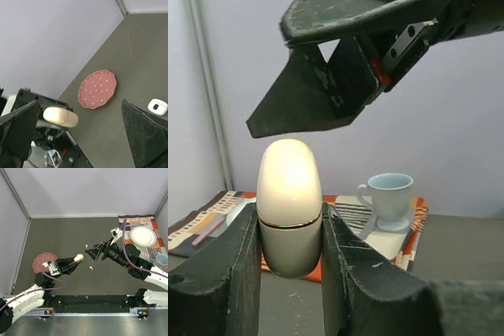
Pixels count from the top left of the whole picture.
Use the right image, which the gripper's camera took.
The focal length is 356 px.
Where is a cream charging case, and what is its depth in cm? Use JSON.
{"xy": [290, 203], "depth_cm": 11.7}
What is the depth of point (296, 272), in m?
0.126
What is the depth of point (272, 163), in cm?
12.5
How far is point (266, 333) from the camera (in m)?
0.491
